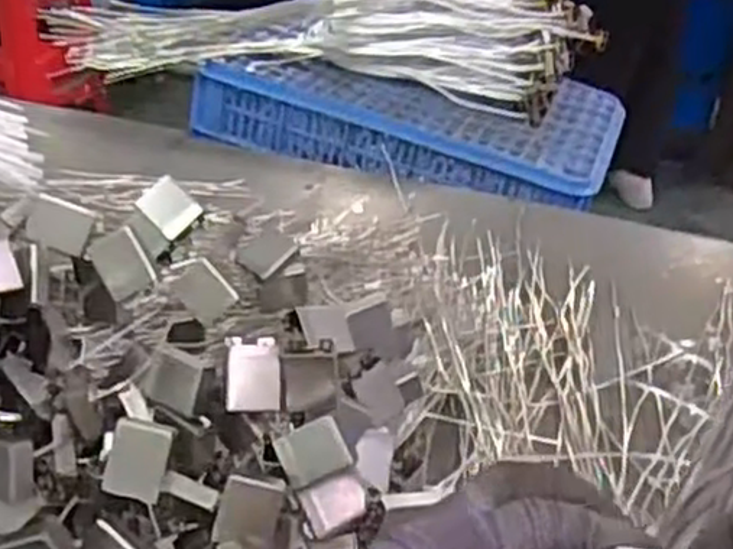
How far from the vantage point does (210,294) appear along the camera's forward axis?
0.55 metres

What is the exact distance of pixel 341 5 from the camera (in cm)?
142.2

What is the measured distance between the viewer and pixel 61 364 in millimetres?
492

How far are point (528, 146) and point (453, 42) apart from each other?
0.21 m

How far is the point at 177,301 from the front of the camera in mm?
532

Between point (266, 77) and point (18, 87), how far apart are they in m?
1.58

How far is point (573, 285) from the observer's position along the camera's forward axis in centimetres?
102.7

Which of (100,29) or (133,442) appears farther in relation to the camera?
(100,29)

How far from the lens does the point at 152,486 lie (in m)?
0.44

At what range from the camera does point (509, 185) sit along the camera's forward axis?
130.8 centimetres

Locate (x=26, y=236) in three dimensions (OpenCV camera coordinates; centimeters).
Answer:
(-17.3, -1.9, 50.6)

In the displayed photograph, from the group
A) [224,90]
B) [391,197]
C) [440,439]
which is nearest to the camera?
[440,439]

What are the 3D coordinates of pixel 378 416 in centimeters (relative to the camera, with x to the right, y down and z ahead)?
(0.6, 7.6, 52.6)

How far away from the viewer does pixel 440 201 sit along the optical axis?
3.873 ft

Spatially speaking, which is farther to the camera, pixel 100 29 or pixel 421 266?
pixel 100 29

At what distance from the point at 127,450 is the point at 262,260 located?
18.9cm

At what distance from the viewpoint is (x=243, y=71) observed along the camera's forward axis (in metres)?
1.38

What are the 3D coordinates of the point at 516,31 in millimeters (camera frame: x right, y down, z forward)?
(218, -353, 1432)

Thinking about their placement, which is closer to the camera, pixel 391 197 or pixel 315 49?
pixel 391 197

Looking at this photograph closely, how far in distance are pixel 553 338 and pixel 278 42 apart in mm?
694

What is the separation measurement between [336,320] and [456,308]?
478mm

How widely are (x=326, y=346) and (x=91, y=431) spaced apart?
0.399 ft

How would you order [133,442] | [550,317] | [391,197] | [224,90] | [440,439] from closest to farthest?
[133,442] → [440,439] → [550,317] → [391,197] → [224,90]
